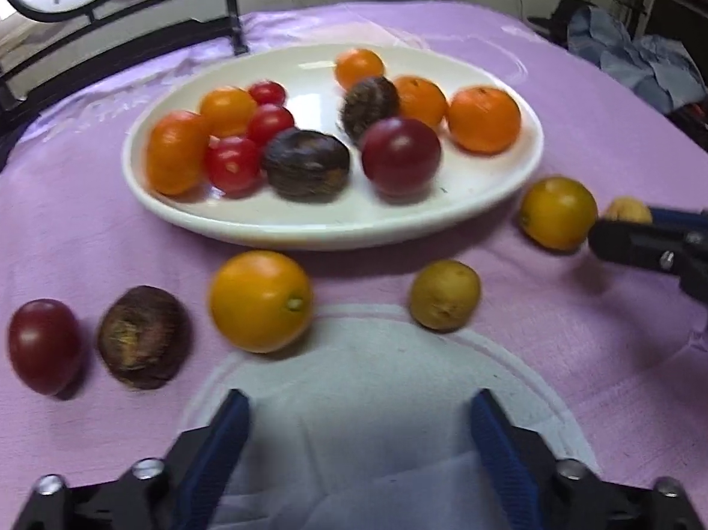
[request] If the photo were cut along a vertical line running between the orange fruit located at <262, 295> and the pale yellow fruit located at <446, 290>, which piece would hold the pale yellow fruit located at <446, 290>, the right or left one?
[reply] Right
[request] Which way does the pale yellow fruit located at <446, 290> slide in the picture if it's pulled away from the orange fruit located at <262, 295>, left or right?
[reply] Right
[request] If this photo were placed immediately to the left of another photo, would the white oval plate located at <469, 184> be closer to the join than to this photo's outer edge?
[reply] Yes
